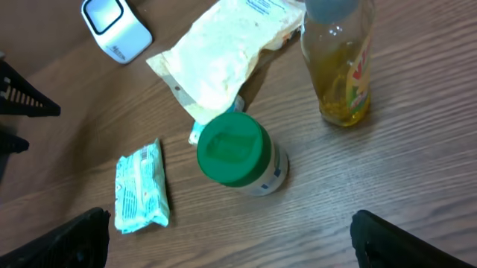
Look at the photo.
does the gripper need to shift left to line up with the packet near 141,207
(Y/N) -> Y
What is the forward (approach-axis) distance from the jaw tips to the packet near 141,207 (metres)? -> 0.168 meters
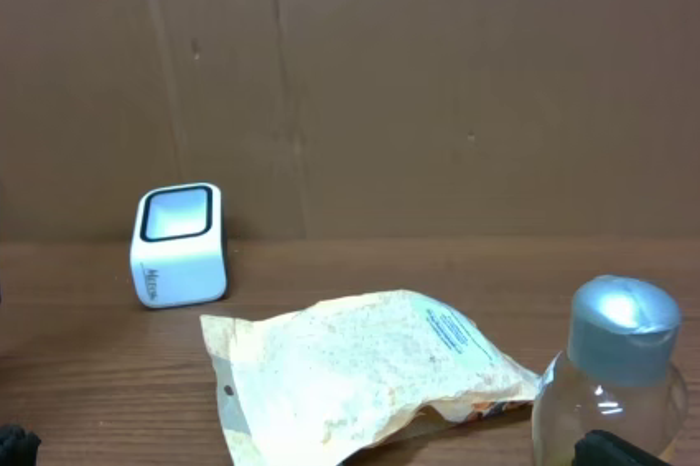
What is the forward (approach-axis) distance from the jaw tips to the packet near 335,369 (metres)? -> 0.208 meters
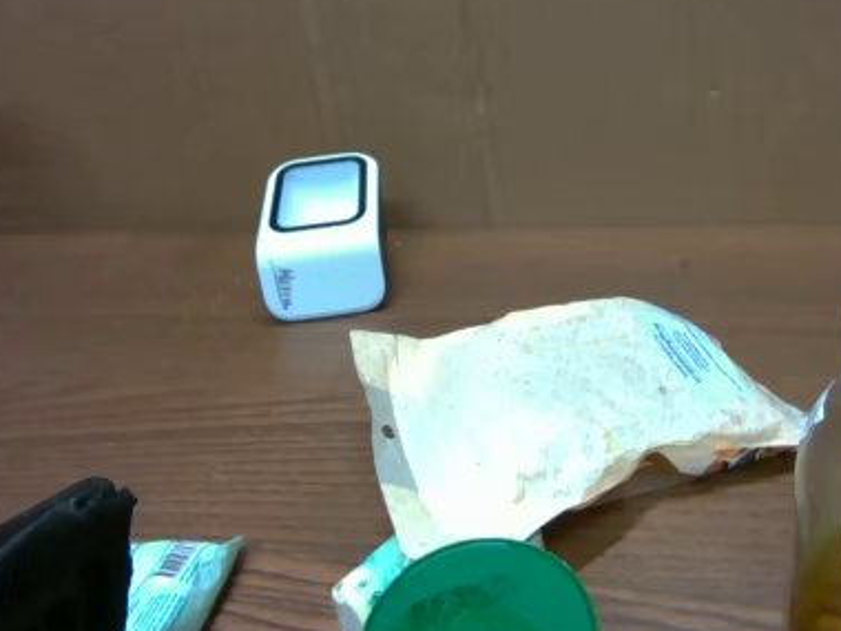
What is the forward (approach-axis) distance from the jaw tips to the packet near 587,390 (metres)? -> 0.219 meters
